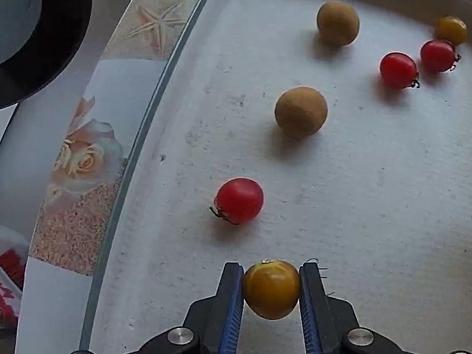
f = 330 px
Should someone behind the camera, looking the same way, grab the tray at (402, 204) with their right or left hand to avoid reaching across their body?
Right.
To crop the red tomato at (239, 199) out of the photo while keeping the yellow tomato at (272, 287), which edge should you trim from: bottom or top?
Top.
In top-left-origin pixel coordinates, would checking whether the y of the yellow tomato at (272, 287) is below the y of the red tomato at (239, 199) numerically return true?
No.
